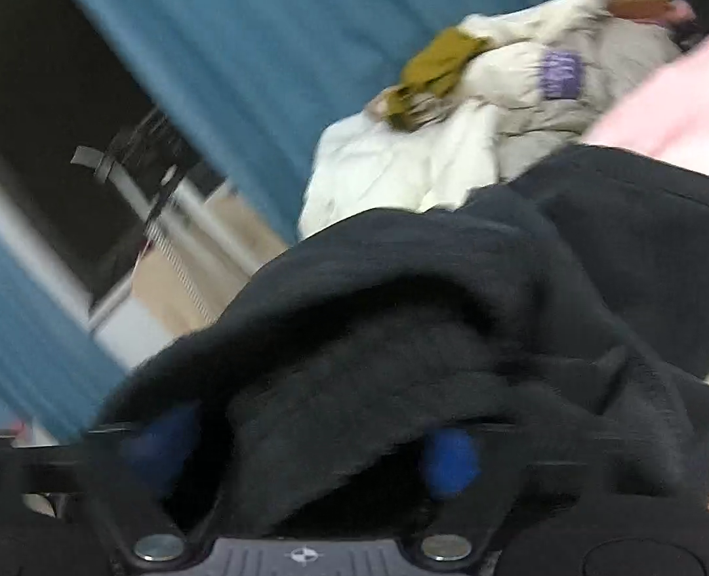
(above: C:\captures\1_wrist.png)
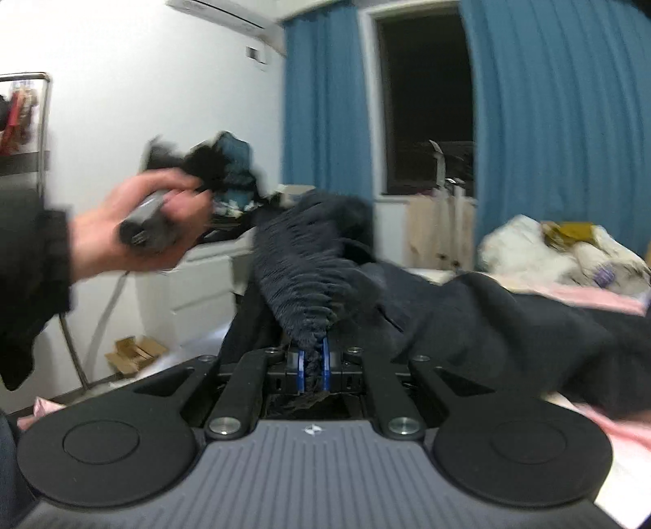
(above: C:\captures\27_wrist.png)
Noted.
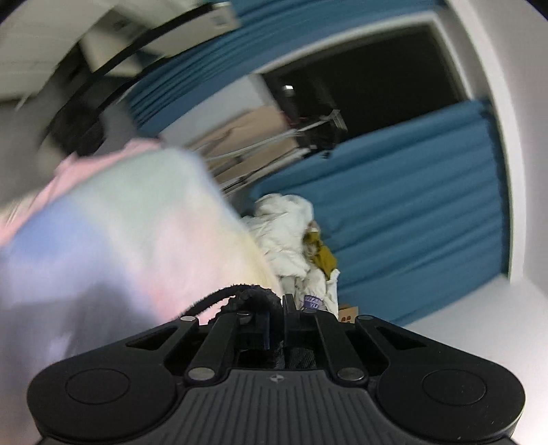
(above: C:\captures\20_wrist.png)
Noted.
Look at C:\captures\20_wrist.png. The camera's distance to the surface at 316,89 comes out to 5.1 ft.
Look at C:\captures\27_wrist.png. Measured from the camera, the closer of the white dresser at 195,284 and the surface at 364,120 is the white dresser at 195,284.
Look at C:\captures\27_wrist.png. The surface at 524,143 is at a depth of 4.4 ft.
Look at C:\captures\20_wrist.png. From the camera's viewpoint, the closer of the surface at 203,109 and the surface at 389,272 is the surface at 203,109.
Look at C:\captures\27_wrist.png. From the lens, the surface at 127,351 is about 4.4 ft away.
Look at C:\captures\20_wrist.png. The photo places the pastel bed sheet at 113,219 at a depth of 1.0 ft.
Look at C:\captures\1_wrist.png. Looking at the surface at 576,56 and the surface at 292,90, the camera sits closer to the surface at 576,56.
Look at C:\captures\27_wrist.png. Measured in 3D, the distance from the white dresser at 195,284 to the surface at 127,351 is 1.9 ft.
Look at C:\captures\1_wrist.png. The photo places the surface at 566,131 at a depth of 2.6 ft.
